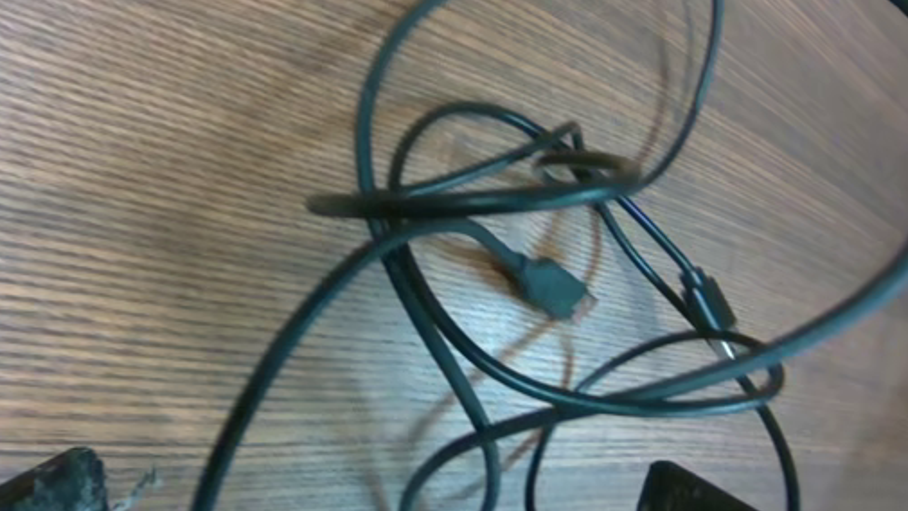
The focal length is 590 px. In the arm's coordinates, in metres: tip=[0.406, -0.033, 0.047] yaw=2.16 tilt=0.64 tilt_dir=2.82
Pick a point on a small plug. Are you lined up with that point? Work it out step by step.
Small plug: pixel (549, 286)
Going straight down, the gripper lands at: (253, 393)
Offset right in the image: about 0.102 m
Offset up in the image: about 0.023 m
Image right, in the arm's axes = (cos(yaw), sin(yaw)) = (cos(2.16), sin(2.16)) = (-0.556, 0.831)
Image up, in the arm's axes = (-sin(yaw), cos(yaw)) = (-0.831, -0.556)
Move = offset right * image right + offset up * image up = 0.102 * (-0.556, 0.831) + 0.023 * (-0.831, -0.556) = (-0.076, 0.072) m
New position = tip + move = (0.406, -0.033) + (-0.076, 0.072) = (0.330, 0.039) m
Length of the move = sqrt((-0.076)^2 + 0.072^2) = 0.105 m
Lined up (within 0.02 m)? 0.105 >= 0.02, so no
